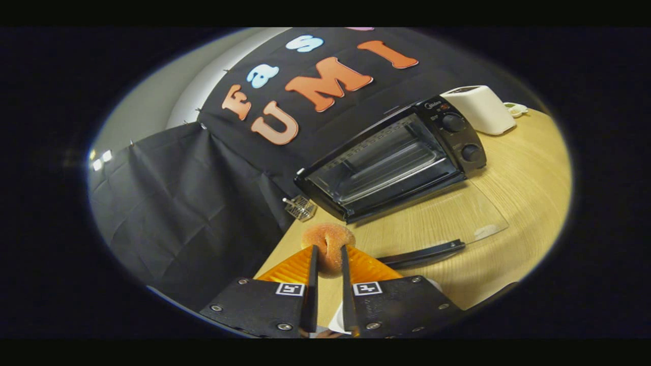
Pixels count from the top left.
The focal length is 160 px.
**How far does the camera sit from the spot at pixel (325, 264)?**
roughly 13.2 centimeters

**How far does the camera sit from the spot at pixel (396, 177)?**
roughly 31.4 centimeters

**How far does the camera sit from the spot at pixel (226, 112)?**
roughly 75.2 centimeters

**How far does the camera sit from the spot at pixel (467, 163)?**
roughly 20.9 centimeters

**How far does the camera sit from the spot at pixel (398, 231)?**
roughly 27.8 centimeters

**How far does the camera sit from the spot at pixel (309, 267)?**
roughly 10.4 centimeters

